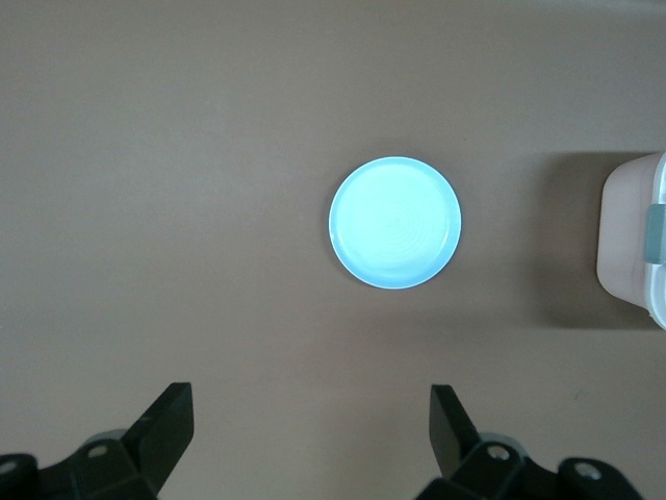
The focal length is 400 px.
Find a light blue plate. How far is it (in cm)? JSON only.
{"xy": [393, 219], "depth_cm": 58.2}
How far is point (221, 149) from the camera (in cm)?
58.2
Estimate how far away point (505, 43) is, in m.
0.56
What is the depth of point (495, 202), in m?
0.58
